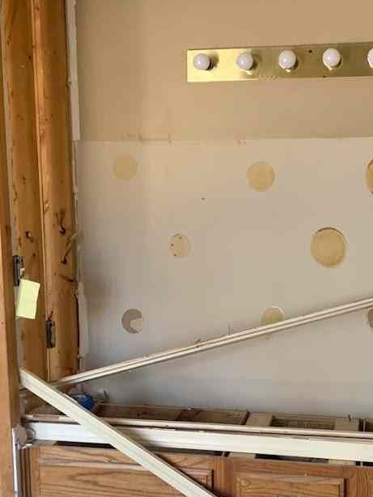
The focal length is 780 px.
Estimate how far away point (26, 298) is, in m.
2.646
